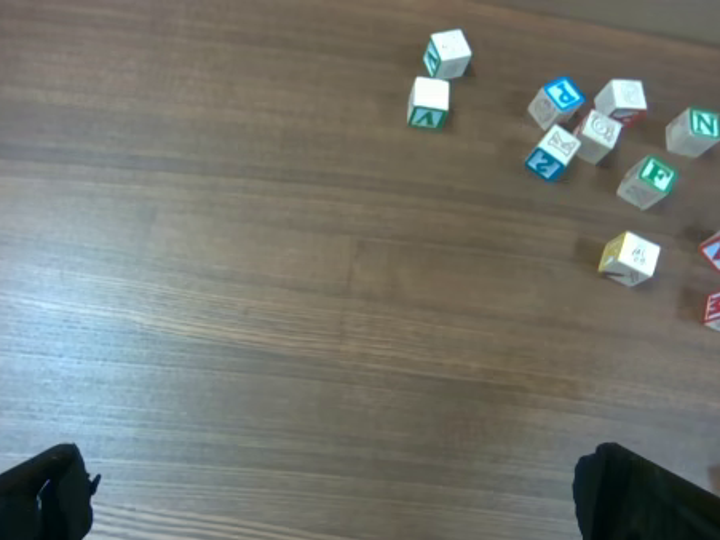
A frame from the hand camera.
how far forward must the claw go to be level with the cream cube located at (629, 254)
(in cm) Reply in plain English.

The cream cube located at (629, 254) is 31.4 cm ahead.

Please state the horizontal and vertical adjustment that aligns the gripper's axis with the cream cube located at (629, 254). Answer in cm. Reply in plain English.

To center the cream cube located at (629, 254) on the tool axis, the gripper moves 23.2 cm right and 8.6 cm down.

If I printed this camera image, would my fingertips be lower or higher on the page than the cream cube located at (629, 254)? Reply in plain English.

In the camera image, the fingertips appear lower than the cream cube located at (629, 254).

